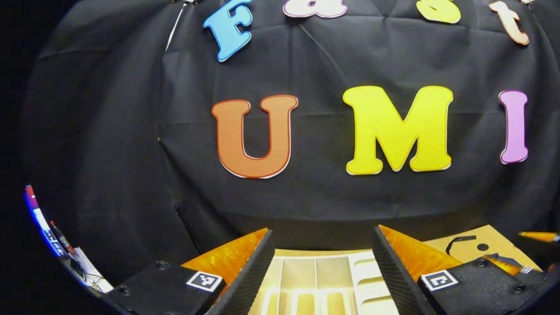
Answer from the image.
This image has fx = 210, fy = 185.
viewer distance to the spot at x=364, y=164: 50 cm.
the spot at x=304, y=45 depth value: 48 cm.
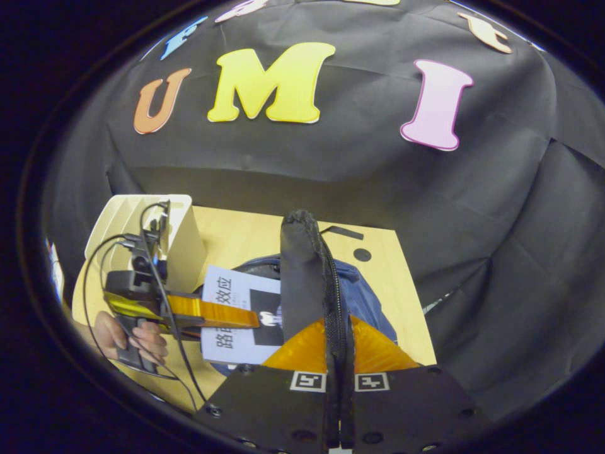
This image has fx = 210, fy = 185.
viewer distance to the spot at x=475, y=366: 45 cm.
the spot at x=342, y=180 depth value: 61 cm.
